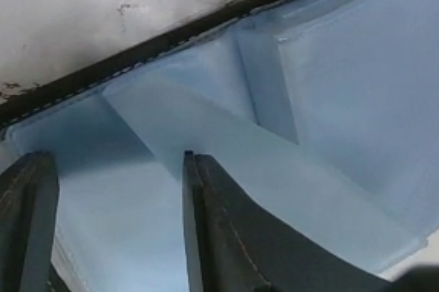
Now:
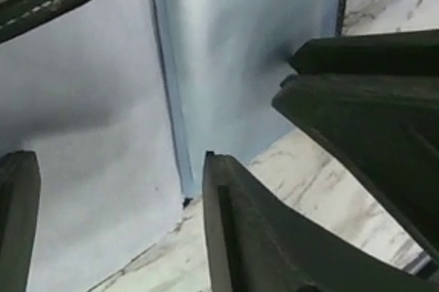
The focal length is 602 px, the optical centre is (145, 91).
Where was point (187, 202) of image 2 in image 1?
hidden
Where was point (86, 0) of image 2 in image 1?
moved
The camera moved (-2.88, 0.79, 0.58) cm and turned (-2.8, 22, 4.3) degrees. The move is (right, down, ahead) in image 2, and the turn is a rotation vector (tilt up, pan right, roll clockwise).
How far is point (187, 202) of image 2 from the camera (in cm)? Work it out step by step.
Same point in image 1: hidden, so can't triangulate
Depth ~ 22.0 cm
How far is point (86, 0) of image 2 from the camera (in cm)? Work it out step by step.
Same point in image 1: it moved, so can't triangulate
Depth ~ 14.2 cm
